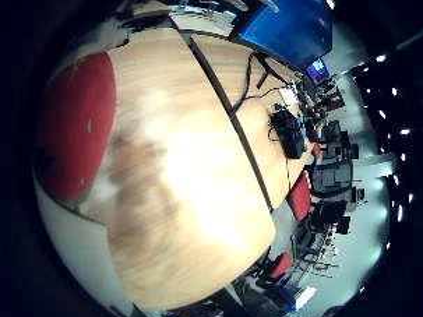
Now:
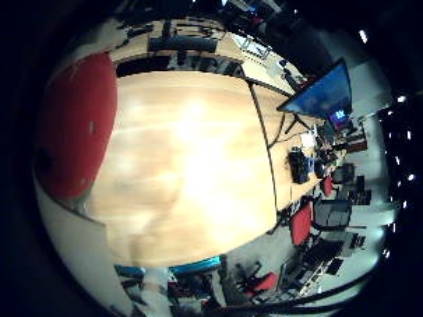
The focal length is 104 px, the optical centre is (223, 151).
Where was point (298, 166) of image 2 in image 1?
[289, 133]
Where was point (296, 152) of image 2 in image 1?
[282, 112]
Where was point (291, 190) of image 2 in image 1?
[287, 172]
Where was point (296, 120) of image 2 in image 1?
[268, 73]
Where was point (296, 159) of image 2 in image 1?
[284, 123]
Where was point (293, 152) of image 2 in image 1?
[278, 113]
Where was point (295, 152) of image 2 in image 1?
[280, 113]
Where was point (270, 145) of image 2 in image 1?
[236, 107]
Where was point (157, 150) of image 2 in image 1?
out of view
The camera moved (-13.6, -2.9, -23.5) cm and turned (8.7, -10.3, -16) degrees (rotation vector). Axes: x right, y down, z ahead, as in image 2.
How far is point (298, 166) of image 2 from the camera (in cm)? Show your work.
Match in image 1: (289, 133)
Lens distortion: too large to triangulate
Depth ≈ 51.5 cm
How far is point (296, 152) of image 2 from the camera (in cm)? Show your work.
Match in image 1: (282, 112)
Lens distortion: too large to triangulate
Depth ≈ 53.7 cm
